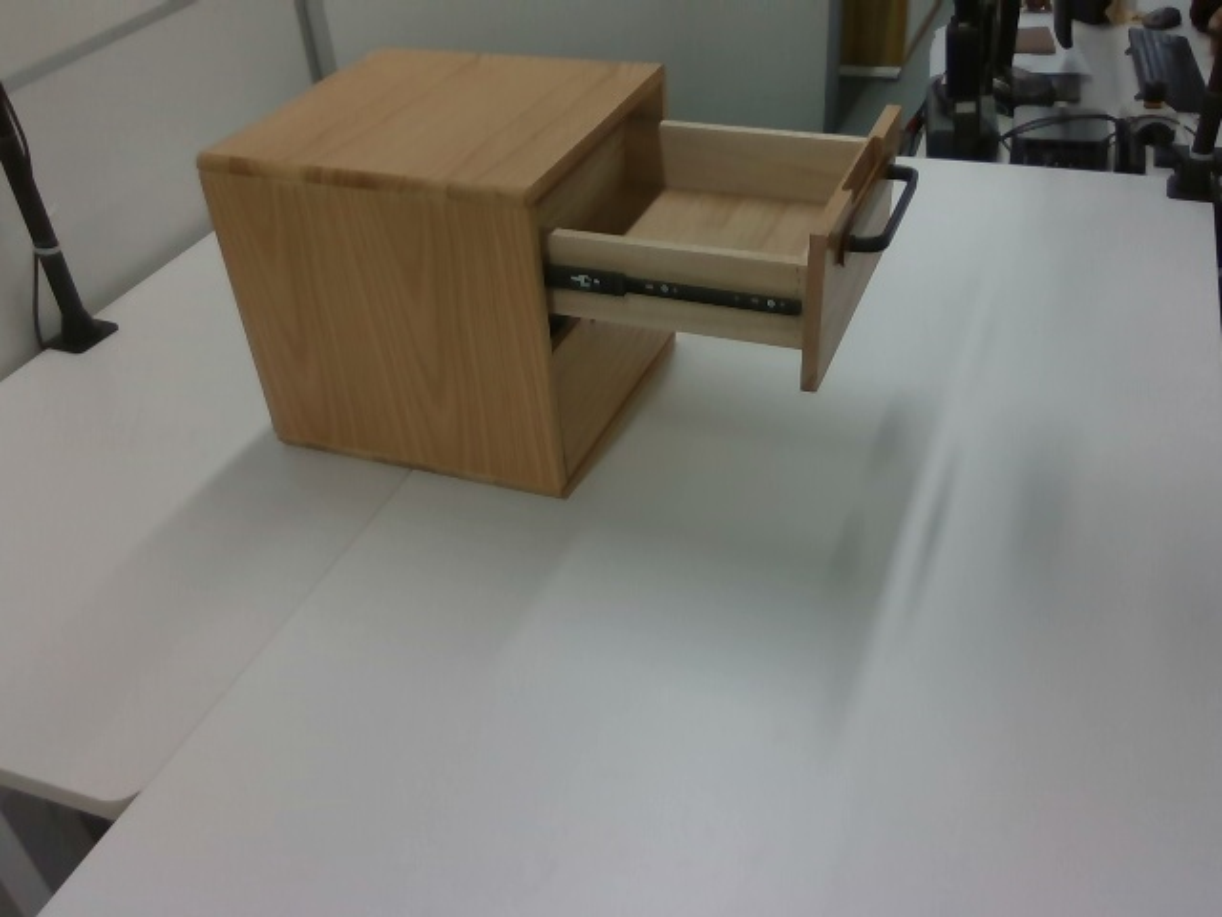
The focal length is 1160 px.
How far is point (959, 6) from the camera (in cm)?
96.0
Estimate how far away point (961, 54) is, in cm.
96.2
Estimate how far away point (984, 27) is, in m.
0.98
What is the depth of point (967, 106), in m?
0.99
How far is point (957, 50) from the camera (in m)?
0.95
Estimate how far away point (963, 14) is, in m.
0.96
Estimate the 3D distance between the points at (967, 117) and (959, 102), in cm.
1.6
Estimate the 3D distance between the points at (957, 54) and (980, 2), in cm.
4.5
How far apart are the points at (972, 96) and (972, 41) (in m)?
0.04
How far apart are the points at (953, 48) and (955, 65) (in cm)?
1.4
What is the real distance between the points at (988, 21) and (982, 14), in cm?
1.5
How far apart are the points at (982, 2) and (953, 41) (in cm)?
4.7
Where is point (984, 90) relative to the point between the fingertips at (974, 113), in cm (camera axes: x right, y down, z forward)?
1.7, -2.9, 2.7
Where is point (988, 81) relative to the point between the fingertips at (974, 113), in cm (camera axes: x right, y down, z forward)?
1.8, -3.6, 2.0
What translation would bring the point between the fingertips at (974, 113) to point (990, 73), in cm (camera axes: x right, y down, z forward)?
1.9, -4.1, 1.5
